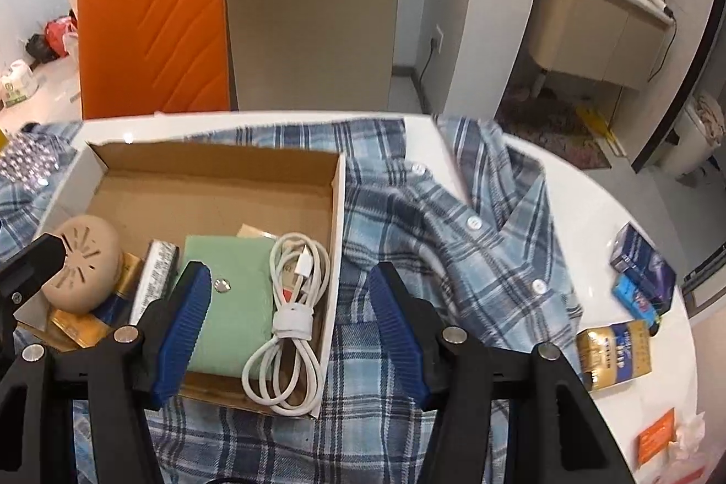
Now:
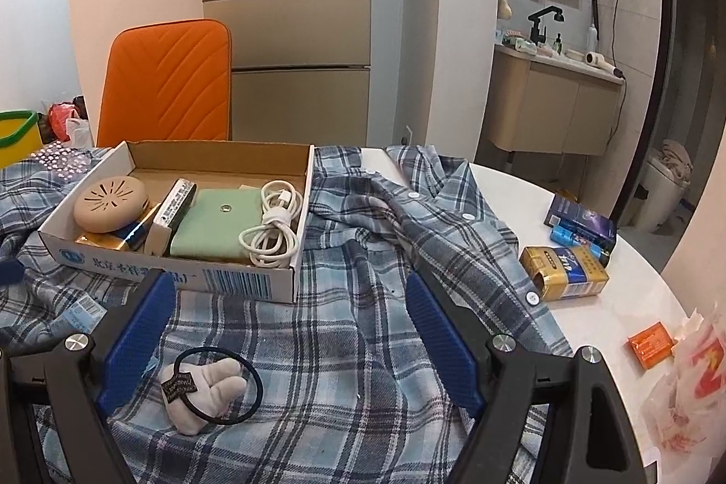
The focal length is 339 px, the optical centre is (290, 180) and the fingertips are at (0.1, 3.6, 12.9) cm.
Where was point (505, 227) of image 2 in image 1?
[573, 294]
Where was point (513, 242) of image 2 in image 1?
[577, 319]
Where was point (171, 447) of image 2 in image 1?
out of view
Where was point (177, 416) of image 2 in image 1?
out of view
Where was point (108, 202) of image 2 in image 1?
[74, 268]
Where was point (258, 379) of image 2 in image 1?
out of view
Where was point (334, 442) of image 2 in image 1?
out of view
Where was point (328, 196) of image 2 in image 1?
[362, 225]
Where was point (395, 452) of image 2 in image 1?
out of view
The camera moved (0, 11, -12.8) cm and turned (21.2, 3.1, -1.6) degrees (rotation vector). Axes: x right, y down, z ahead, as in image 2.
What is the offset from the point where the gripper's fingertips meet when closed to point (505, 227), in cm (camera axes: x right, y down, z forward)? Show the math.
Match in image 1: (573, 294)
Lens distortion: too large to triangulate
Estimated depth ≈ 26.0 cm
Right of the camera ≈ 19.5 cm
Down from the camera ≈ 4.3 cm
Offset = (right, down, depth) - fingertips = (19.5, 4.3, 26.0) - (0.1, 3.6, 12.9) = (19.4, 0.7, 13.1) cm
Between the fingers? no
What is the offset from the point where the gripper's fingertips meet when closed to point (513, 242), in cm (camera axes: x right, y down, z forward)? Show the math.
Match in image 1: (577, 319)
Lens distortion: too large to triangulate
Estimated depth ≈ 25.9 cm
Right of the camera ≈ 20.4 cm
Down from the camera ≈ 5.7 cm
Offset = (right, down, depth) - fingertips = (20.4, 5.7, 25.9) - (0.1, 3.6, 12.9) = (20.3, 2.1, 13.0) cm
Between the fingers? no
